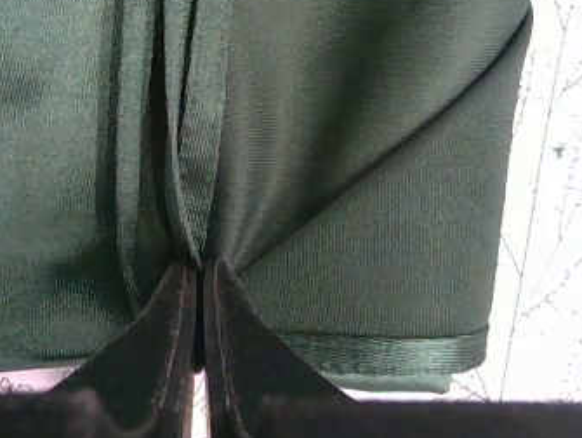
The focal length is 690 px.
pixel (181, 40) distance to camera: 133 mm
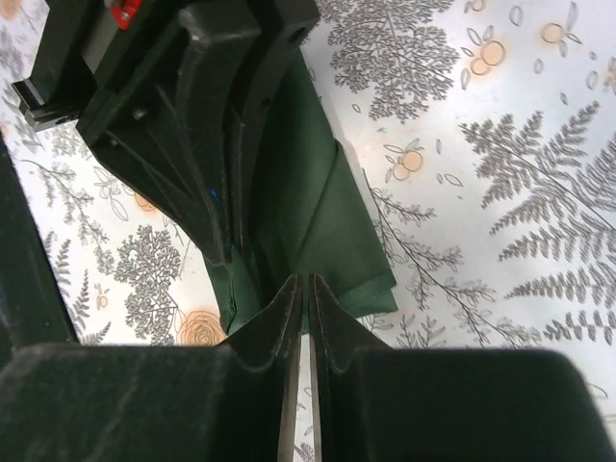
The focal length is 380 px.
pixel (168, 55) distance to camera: 104 mm
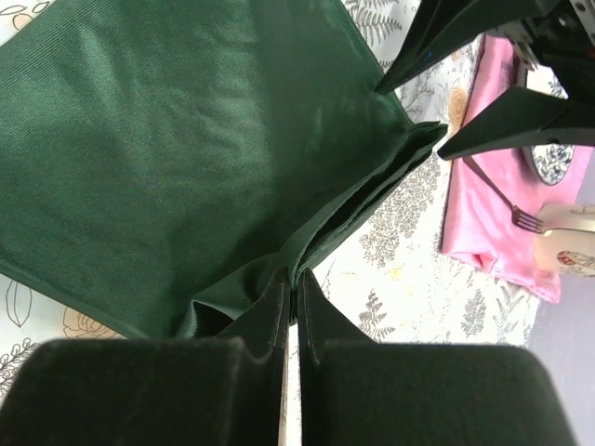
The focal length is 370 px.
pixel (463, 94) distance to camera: 361 mm
